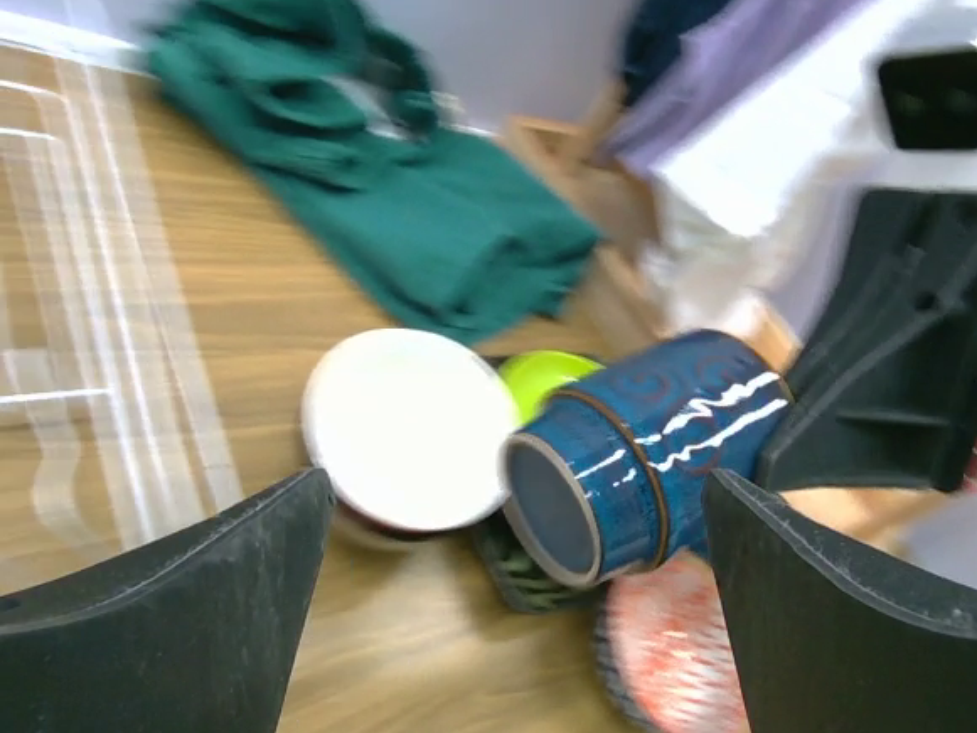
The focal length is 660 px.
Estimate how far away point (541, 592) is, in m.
0.42
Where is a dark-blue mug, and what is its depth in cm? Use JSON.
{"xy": [603, 472], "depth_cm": 18.7}
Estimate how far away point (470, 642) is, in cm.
39.8
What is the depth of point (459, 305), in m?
0.54
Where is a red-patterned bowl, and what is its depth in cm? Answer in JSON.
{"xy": [664, 656], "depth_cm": 40.6}
